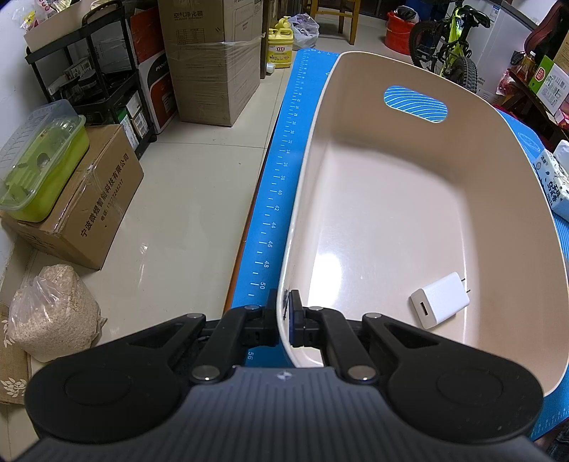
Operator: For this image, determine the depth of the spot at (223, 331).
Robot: Estimated at 7.8 centimetres.
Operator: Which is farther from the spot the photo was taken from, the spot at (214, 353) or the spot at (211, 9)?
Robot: The spot at (211, 9) is farther.
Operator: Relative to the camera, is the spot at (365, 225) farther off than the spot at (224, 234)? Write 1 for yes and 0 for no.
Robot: 0
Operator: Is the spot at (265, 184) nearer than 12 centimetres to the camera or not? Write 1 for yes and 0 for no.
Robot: 0
